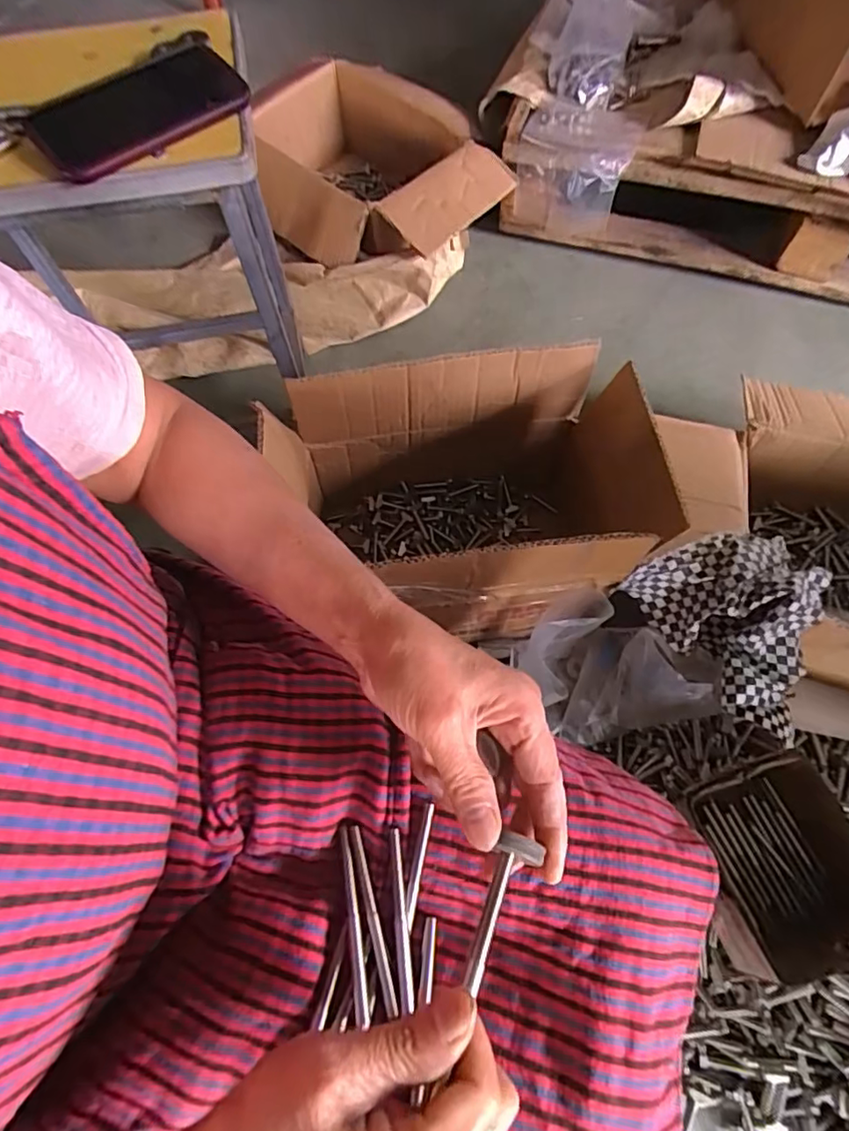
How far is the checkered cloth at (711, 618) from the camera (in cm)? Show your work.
Endpoints: (610, 597), (793, 730)
Physical size ≈ 23.5 cm
Size in pixels = sqrt((793 - 610)^2 + (730 - 597)^2) = 226 px
Focal length ≈ 560 px
Depth = focal length * physical size / size in pixels = 560 * 23.5 / 226 = 58.2 cm
